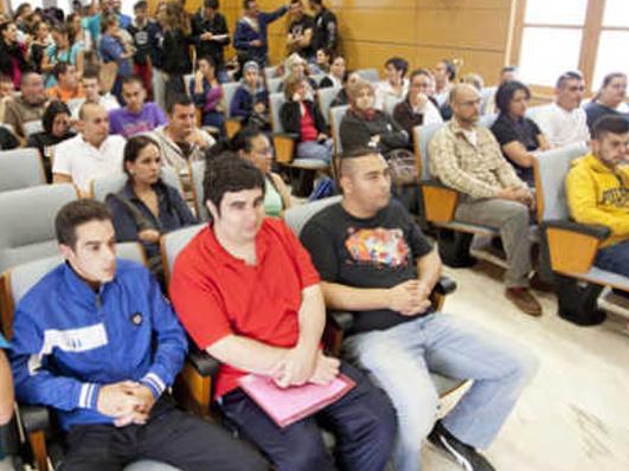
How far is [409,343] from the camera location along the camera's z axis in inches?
85.3

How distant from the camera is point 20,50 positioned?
21.3ft

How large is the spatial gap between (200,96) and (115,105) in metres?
1.02

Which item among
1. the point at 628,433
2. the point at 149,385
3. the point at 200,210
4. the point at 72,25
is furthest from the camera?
the point at 72,25

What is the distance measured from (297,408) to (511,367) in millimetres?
823

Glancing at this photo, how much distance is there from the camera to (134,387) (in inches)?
68.4

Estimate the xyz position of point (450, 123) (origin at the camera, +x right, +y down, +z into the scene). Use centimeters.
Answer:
(87, -72, 376)

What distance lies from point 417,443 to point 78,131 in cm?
317

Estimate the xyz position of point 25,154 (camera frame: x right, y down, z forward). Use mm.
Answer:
(-1586, -447, 3258)

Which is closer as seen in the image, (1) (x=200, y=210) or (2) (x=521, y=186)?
(1) (x=200, y=210)

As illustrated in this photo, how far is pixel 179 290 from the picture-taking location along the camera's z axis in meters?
1.92

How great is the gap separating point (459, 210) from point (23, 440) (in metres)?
2.80

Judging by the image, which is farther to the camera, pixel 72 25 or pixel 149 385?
pixel 72 25

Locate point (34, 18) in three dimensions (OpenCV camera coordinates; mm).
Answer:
(-3771, -2936, 7974)

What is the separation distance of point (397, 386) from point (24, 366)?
1.15m

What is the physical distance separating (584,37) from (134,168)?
187 inches

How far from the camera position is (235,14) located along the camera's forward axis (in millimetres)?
11387

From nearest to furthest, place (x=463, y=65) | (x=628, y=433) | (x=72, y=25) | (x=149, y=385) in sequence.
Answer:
1. (x=149, y=385)
2. (x=628, y=433)
3. (x=463, y=65)
4. (x=72, y=25)

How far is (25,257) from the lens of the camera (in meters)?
2.59

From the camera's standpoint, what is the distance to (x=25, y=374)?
168 cm

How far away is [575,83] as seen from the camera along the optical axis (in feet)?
13.7

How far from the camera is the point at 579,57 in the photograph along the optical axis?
5.69 m

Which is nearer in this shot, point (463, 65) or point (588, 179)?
point (588, 179)
